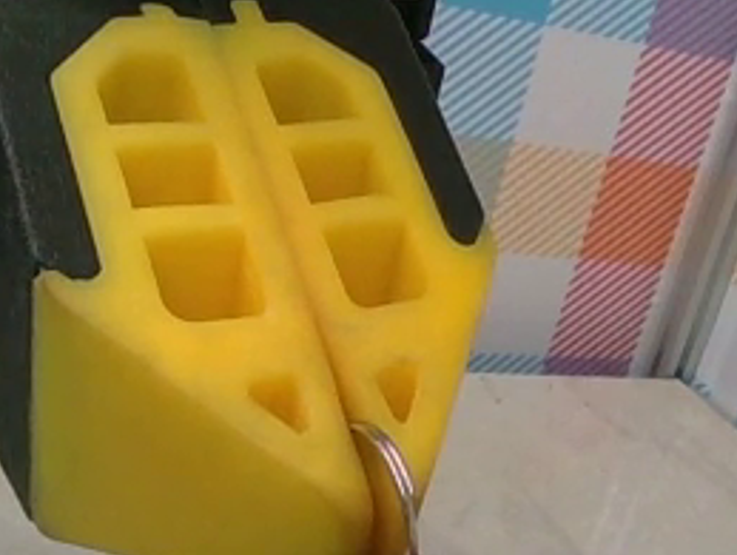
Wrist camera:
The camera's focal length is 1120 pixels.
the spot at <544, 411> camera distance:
0.787 m
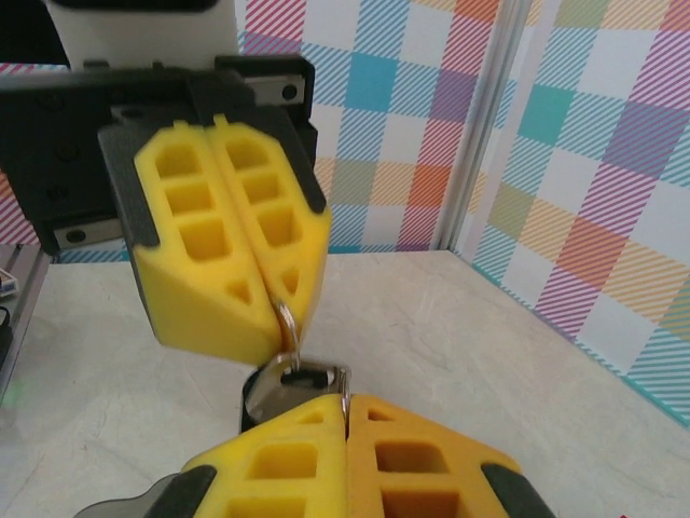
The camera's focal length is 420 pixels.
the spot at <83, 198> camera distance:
0.135 m
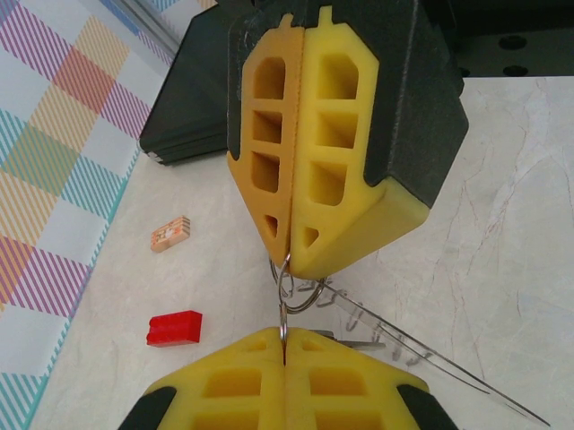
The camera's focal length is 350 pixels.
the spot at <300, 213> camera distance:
0.087 m
